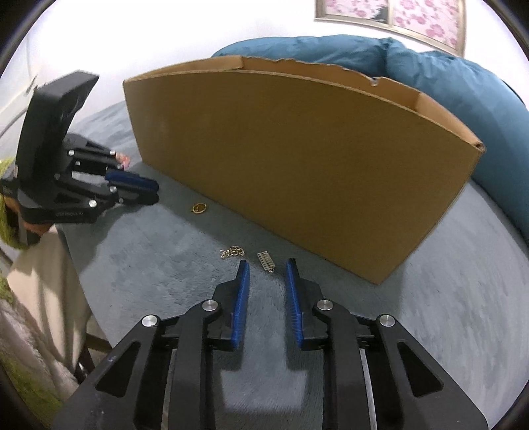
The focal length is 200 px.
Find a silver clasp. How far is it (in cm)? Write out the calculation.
Location: (265, 260)
Edges: (261, 251), (272, 273)
Apparent size = sqrt((272 - 261)^2 + (273 - 251)^2) = 25 px
True size ≈ 1.7 cm
Depth = focal length * true size / apparent size = 200 * 1.7 / 25 = 13.6 cm
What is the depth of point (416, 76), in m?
0.275
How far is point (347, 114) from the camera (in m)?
0.068
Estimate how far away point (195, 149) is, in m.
0.138
